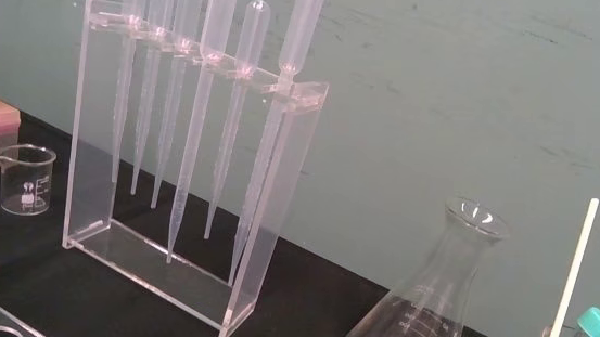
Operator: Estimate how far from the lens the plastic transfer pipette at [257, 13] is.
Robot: The depth is 9.0 inches.
